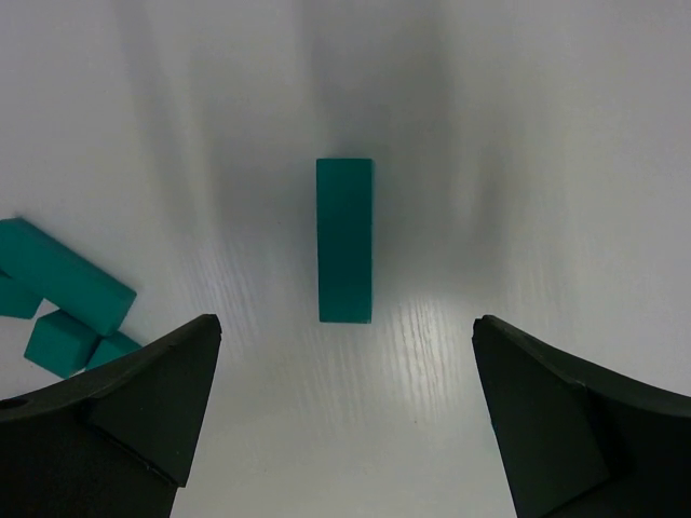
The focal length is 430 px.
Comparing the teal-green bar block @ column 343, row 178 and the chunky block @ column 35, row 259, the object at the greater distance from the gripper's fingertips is the chunky block.
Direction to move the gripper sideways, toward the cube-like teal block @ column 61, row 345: left.
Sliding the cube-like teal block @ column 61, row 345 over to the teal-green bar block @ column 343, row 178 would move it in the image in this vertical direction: up.
